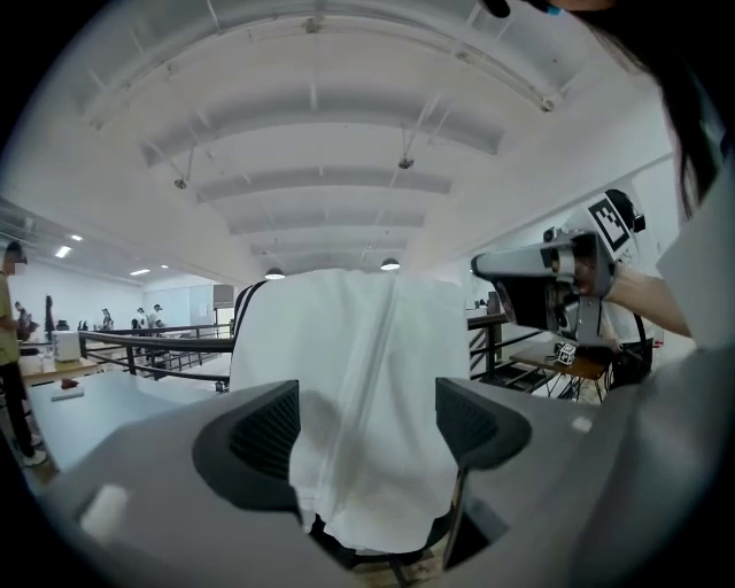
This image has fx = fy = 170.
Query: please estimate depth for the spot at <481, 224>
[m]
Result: 2.72
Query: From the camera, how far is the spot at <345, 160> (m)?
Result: 2.50
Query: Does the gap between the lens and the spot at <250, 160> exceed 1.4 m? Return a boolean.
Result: True
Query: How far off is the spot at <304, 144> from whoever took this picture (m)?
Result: 2.05
